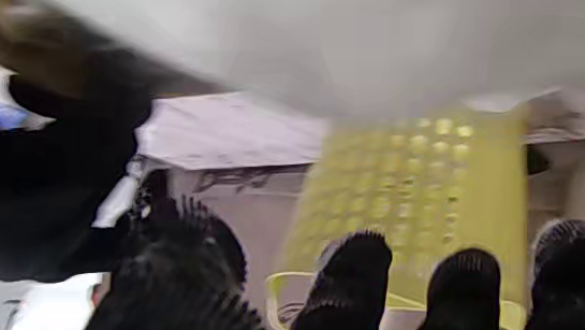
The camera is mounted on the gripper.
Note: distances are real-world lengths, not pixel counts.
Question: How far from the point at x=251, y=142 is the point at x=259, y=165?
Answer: ~12.1 cm

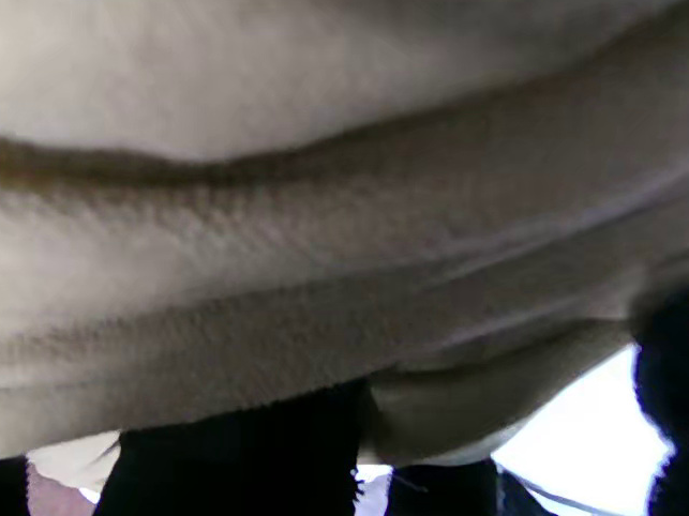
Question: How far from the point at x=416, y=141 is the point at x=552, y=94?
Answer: ~1.7 cm

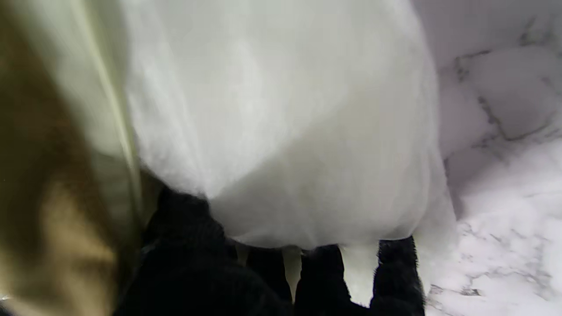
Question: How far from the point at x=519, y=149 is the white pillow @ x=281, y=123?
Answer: ~10.8 cm

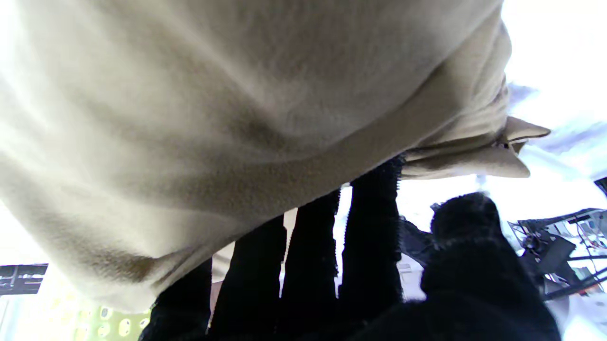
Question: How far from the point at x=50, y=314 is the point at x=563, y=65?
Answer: ~55.6 cm

